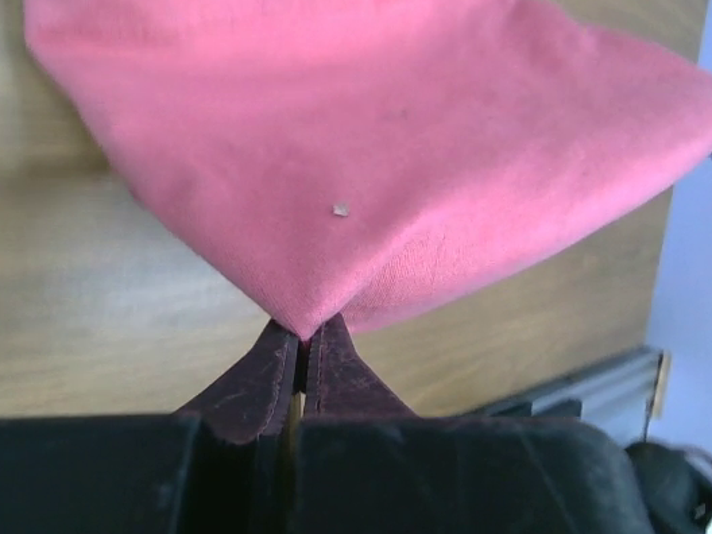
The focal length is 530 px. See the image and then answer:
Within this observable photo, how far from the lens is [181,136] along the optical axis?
0.209 metres

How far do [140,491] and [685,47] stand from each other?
73.0 cm

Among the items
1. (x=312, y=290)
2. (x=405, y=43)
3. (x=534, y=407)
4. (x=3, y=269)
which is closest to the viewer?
(x=312, y=290)

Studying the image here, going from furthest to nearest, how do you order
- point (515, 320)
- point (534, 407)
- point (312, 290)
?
point (534, 407) > point (515, 320) > point (312, 290)

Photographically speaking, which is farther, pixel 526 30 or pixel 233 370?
pixel 526 30

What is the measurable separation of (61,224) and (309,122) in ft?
0.377

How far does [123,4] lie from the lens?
0.207 meters

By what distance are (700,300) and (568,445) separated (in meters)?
0.751

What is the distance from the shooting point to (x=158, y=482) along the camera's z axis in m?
0.032

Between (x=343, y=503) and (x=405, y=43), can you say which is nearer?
(x=343, y=503)

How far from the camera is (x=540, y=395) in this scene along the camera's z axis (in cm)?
50.7

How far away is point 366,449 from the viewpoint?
33 mm

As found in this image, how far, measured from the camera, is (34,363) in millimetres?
215

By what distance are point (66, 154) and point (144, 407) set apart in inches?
4.87

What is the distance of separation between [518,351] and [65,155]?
39.6 cm

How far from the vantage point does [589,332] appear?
572 mm

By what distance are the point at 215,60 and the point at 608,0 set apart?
39.7 cm

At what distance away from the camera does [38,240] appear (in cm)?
20.7

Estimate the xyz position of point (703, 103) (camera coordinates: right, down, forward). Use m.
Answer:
(0.154, -0.073, 0.239)

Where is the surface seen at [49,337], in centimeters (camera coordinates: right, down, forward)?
(-13.0, 3.0, 21.7)

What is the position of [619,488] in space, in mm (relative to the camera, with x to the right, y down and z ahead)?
(16, 13, 32)

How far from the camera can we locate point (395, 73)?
272 mm

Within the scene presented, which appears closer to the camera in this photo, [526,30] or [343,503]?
[343,503]
